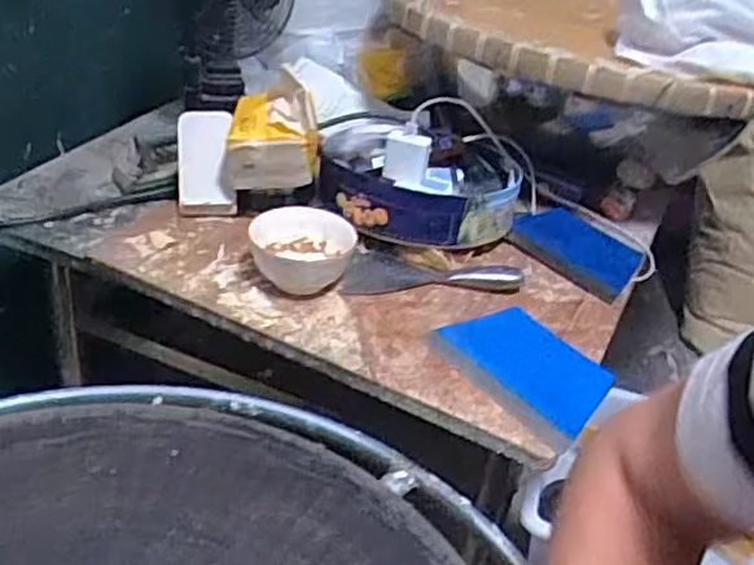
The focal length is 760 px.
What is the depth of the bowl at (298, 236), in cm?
86.0
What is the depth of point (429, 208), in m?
0.961
